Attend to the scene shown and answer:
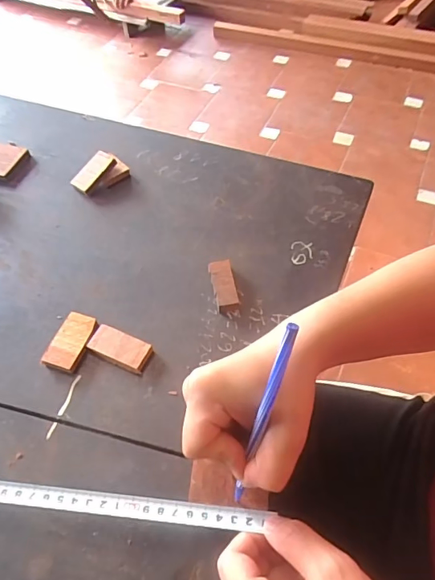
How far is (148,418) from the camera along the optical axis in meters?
0.381

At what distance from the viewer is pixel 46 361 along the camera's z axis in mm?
408

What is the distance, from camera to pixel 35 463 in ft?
1.191

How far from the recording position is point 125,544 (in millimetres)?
327

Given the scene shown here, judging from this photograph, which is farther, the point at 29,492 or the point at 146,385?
the point at 146,385

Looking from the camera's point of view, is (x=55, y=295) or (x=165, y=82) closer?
(x=55, y=295)

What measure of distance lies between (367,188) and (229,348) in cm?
26.4

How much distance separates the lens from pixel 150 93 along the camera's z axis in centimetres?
233.1

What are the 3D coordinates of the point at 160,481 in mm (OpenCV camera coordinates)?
(-44, 147, 352)

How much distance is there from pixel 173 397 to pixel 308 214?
0.833 feet

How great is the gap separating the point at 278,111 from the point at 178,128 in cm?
52.7

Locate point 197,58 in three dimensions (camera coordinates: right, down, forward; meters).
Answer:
(-0.111, -1.257, 2.482)

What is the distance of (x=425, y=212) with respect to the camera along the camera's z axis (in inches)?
66.23

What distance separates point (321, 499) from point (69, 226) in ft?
1.295

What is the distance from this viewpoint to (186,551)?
32.3 centimetres

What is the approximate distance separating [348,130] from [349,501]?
73.39 inches

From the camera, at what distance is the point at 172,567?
1.044ft

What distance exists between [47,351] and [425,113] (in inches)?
84.47

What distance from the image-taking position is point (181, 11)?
8.284 ft

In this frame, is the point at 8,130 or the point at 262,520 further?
the point at 8,130

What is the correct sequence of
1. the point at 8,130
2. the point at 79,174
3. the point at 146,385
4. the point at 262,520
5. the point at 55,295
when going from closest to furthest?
the point at 262,520 → the point at 146,385 → the point at 55,295 → the point at 79,174 → the point at 8,130

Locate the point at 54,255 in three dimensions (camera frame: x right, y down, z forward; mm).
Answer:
(-175, -37, 493)

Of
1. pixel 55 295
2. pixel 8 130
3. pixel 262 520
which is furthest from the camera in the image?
pixel 8 130
